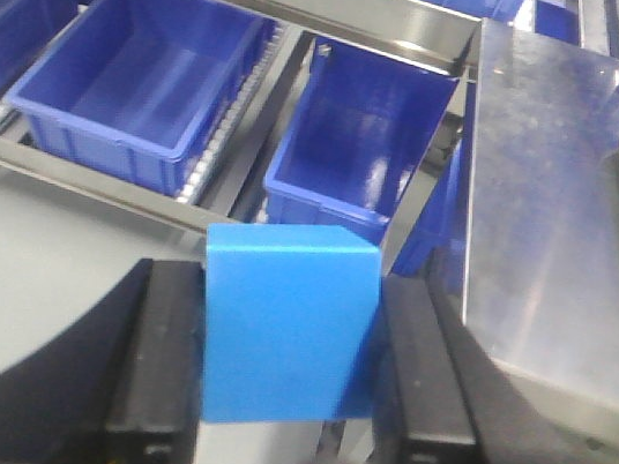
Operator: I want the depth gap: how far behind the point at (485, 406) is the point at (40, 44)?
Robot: About 45.6 in.
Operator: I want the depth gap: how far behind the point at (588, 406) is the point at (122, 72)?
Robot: About 34.5 in.
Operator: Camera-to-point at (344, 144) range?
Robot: About 49.7 in.
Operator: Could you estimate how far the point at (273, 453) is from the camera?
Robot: About 42.4 in.
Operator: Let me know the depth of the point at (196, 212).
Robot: About 44.4 in.
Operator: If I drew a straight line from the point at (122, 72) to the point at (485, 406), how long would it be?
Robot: About 52.4 in.
